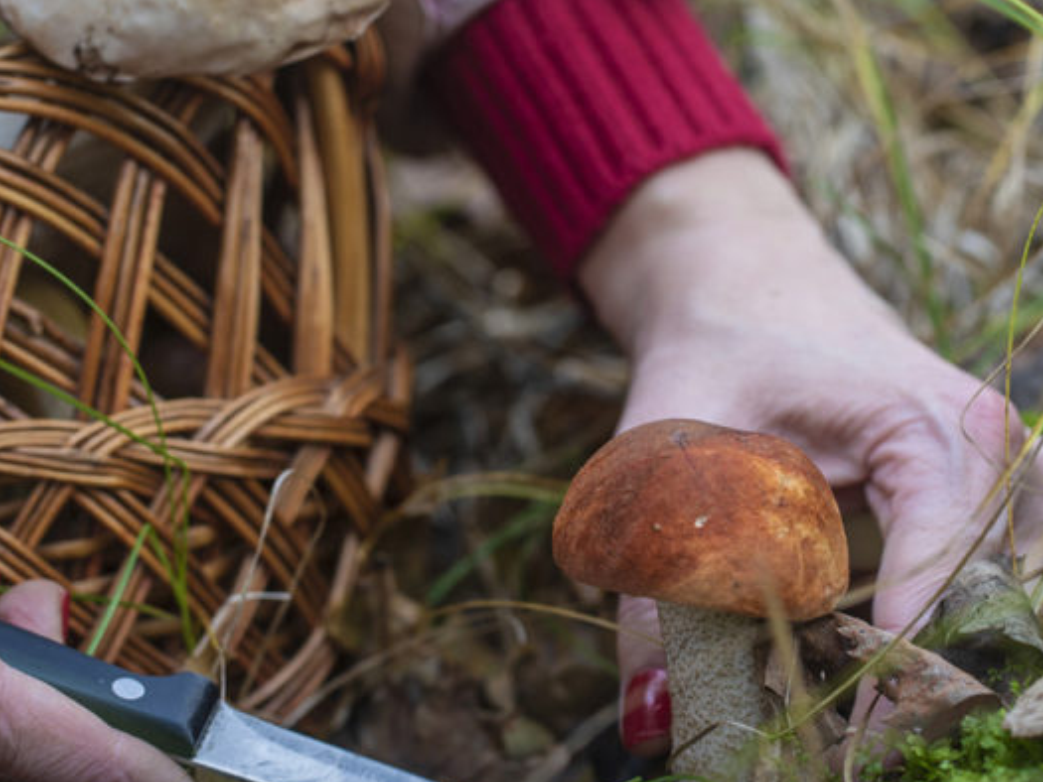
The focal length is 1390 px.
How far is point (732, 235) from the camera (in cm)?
43.0
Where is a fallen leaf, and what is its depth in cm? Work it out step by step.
Position in the image: (898, 673)
Opposite edges: (801, 626), (994, 707)
Size in pixels = √((994 - 801)² + (707 - 626)²) = 209 px
Actual size ≈ 4.3 cm
Distance = focal length · actual size / size in pixels = 1390 · 4.3 / 209 = 28.6 cm
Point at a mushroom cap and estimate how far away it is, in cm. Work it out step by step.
Position in the image: (706, 522)
Opposite edges: (563, 499), (847, 544)
Size in pixels = √((847 - 563)² + (544 - 499)²) = 288 px
Actual size ≈ 5.7 cm
Distance = focal length · actual size / size in pixels = 1390 · 5.7 / 288 = 27.5 cm
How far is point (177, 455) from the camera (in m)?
0.36
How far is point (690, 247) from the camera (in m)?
0.43
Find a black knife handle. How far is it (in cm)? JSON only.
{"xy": [106, 685], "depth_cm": 31.0}
